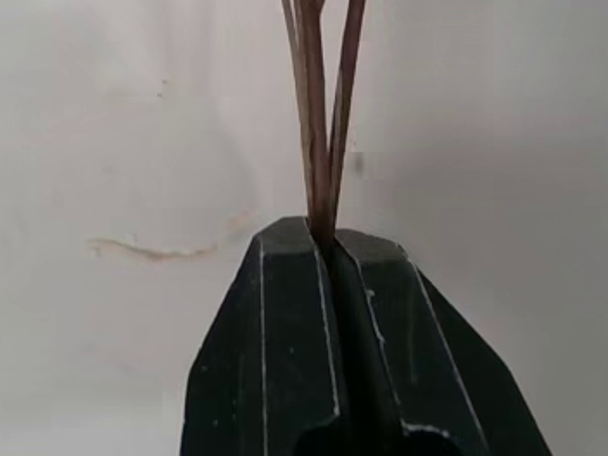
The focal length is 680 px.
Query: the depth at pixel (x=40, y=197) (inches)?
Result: 5.9 in.
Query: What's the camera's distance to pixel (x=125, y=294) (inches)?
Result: 5.8 in.
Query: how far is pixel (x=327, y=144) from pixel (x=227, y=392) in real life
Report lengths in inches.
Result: 1.8 in.
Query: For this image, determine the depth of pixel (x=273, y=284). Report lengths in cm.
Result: 7.6 cm.
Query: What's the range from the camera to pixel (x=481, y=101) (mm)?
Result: 129 mm.
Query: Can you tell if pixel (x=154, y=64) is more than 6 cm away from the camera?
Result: Yes.
